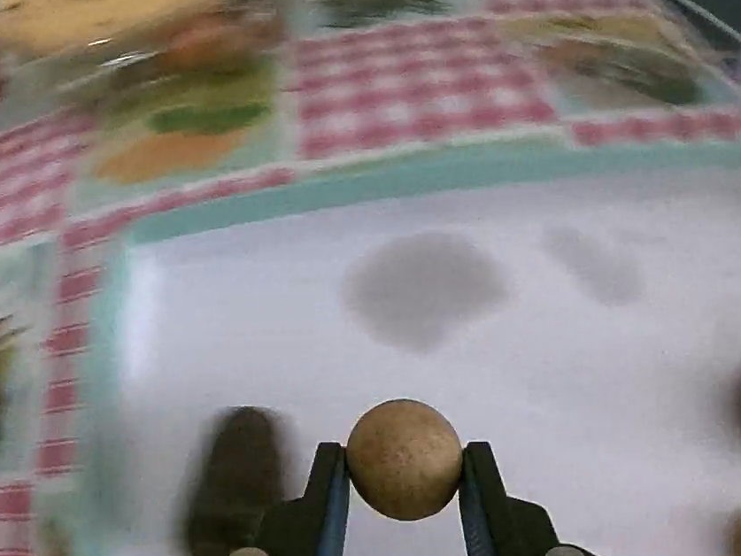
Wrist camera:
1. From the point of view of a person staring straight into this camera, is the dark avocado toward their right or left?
right
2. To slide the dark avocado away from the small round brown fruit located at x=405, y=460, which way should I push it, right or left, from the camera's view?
left
